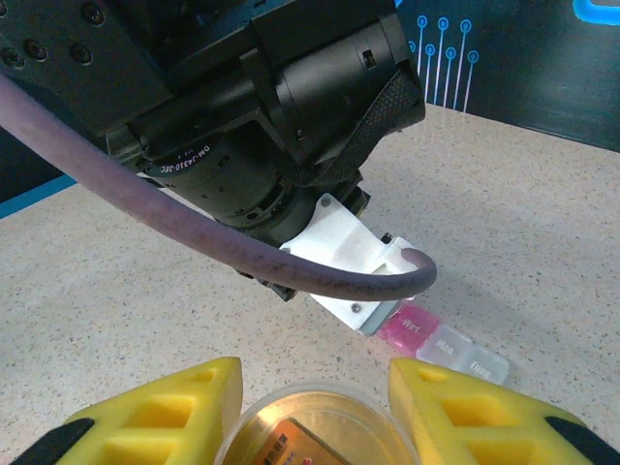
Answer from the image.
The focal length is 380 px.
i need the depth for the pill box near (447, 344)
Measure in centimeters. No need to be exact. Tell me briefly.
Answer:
Approximately 29 cm.
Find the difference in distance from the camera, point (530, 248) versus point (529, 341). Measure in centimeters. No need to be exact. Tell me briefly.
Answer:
7 cm behind.
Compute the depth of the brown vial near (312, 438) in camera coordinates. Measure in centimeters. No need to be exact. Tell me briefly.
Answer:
Depth: 7 cm.
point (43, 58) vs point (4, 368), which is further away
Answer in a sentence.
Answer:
Point (4, 368) is more distant.
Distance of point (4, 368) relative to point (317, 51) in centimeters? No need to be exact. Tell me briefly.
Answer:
About 41 cm.
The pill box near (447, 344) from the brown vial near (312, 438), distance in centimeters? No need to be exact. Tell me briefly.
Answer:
Roughly 25 cm in a straight line.
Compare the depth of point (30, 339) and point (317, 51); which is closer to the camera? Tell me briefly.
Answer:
point (317, 51)
